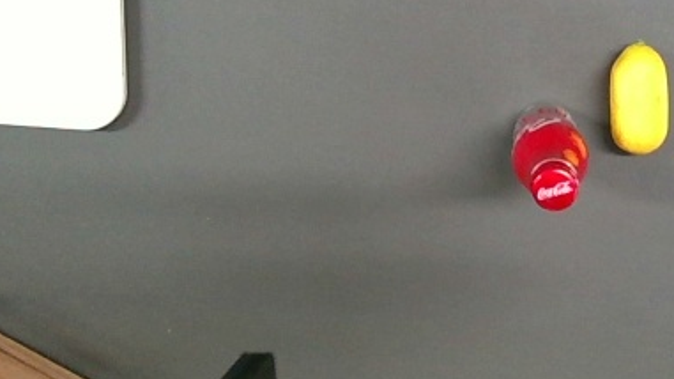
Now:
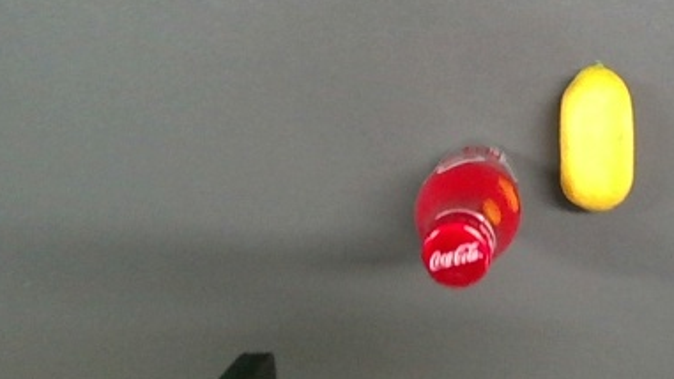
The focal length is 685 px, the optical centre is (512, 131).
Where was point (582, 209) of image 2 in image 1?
[629, 153]
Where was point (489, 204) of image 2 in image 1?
[569, 153]
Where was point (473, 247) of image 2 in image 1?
[566, 184]
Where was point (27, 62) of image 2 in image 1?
[197, 50]
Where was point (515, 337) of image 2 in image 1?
[576, 252]
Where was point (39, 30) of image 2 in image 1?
[205, 25]
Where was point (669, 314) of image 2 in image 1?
out of view
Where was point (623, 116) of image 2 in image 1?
[660, 82]
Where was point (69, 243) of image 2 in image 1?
[234, 187]
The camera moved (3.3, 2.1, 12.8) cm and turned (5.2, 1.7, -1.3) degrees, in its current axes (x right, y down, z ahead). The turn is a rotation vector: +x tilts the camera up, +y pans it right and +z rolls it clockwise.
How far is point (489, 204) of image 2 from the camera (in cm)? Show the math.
Same point in image 1: (569, 153)
Lens distortion: small
Corrected for the turn = (569, 153) rotated by (-5.2, -1.7, 1.3) degrees = (548, 217)
Parallax in x = 548 - 489 = 59 px
Pixels from centre = 548 - 512 = 36 px
Depth = (focal length * move right - pixels from centre * move ahead) / parallax = (685 * 3.3 - 36 * 12.8) / 59 = (2260.5 - 460.8) / 59 = 1799.7 / 59 = 30.5 cm
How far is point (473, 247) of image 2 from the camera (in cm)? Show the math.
Same point in image 1: (566, 184)
Lens distortion: small
Corrected for the turn = (566, 184) rotated by (-5.2, -1.7, 1.3) degrees = (544, 248)
Parallax in x = 544 - 473 = 71 px
Pixels from centre = 544 - 512 = 32 px
Depth = (focal length * move right - pixels from centre * move ahead) / parallax = (685 * 3.3 - 32 * 12.8) / 71 = (2260.5 - 409.6) / 71 = 1850.9 / 71 = 26.1 cm
